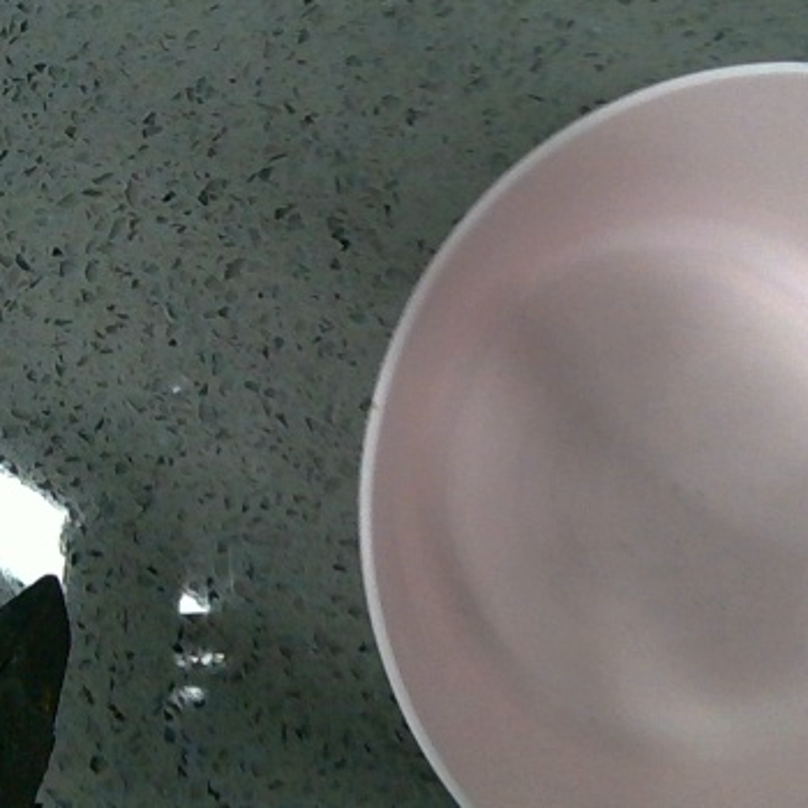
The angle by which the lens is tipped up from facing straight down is 8°.
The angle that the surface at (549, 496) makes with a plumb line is 88°.
